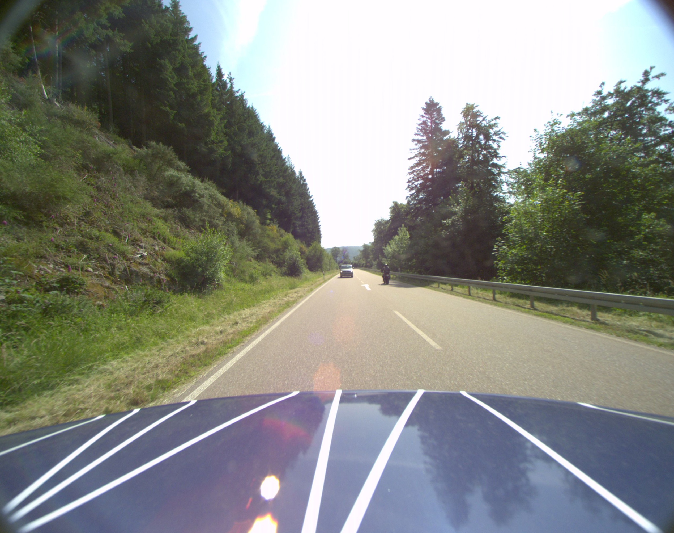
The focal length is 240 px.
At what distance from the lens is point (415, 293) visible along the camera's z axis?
14080mm

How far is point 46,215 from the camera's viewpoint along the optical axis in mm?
8605

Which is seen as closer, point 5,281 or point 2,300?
point 2,300

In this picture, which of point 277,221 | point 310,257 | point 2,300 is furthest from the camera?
point 277,221

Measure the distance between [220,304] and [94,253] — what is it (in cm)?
466

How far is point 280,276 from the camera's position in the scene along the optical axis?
25599 mm

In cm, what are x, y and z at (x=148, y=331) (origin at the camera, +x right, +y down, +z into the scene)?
(-488, 168, 626)

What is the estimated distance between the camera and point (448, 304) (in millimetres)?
9994

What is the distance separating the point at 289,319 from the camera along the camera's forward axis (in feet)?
26.1

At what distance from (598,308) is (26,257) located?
14604mm

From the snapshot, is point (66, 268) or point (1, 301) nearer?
point (1, 301)

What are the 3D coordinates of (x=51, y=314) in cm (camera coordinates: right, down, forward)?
(-640, 108, 546)

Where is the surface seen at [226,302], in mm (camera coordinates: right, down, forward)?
(-4534, 1465, 9949)

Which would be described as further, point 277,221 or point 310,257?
point 277,221

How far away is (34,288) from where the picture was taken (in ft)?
20.9

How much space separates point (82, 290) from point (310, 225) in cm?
7359

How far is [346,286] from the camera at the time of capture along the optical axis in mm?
20036

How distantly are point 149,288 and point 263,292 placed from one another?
5361mm

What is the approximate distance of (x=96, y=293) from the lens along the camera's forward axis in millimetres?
7341

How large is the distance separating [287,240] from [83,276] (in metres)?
26.4

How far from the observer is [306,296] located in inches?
557

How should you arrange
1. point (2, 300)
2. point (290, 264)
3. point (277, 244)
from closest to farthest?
point (2, 300) → point (290, 264) → point (277, 244)

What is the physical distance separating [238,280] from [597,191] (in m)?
21.4
